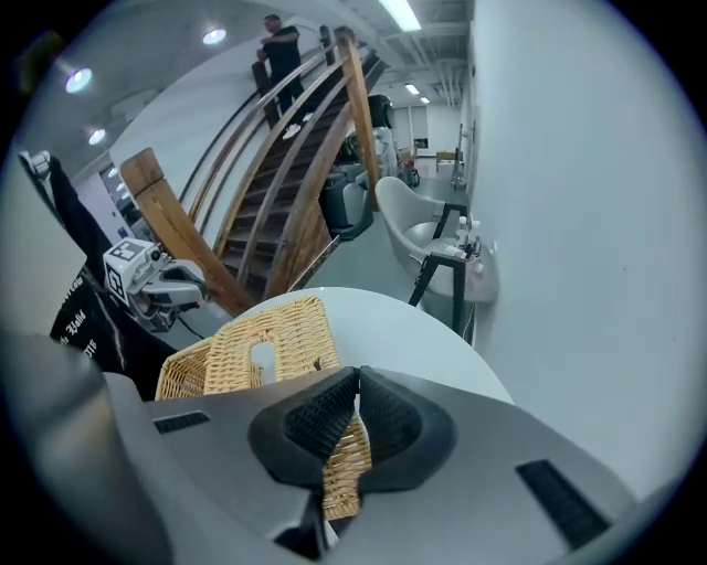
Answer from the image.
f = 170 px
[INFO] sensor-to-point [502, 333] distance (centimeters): 48.4
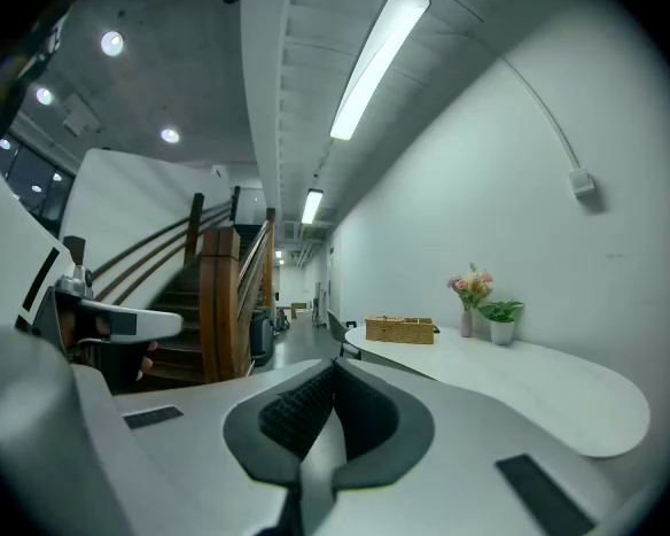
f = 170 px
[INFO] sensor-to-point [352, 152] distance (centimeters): 199.7
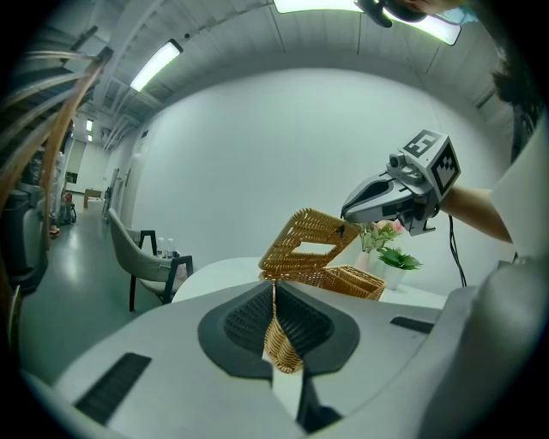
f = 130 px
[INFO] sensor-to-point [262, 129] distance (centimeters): 77.5
